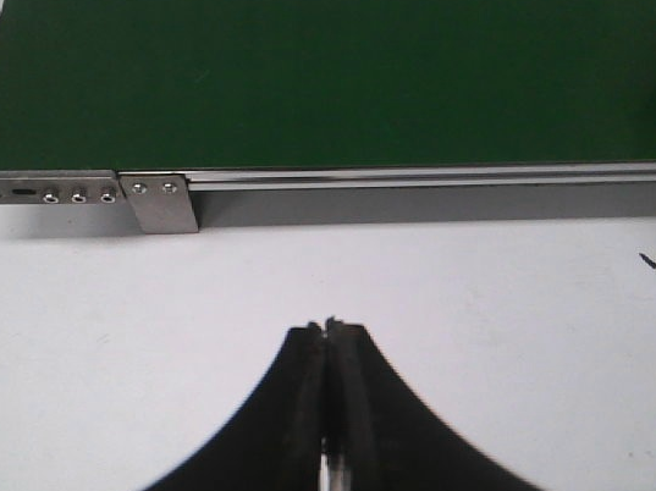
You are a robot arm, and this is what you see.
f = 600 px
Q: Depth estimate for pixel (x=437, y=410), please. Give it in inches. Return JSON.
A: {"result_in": 13.2}
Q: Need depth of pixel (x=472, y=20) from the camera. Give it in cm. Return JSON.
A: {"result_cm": 36.4}
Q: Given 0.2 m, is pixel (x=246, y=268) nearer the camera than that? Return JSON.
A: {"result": false}
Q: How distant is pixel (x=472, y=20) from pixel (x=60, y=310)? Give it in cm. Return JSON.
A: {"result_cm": 29.8}
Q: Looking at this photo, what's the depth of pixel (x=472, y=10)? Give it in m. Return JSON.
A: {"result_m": 0.367}
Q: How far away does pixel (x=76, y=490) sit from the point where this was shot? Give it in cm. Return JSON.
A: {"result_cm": 31.0}
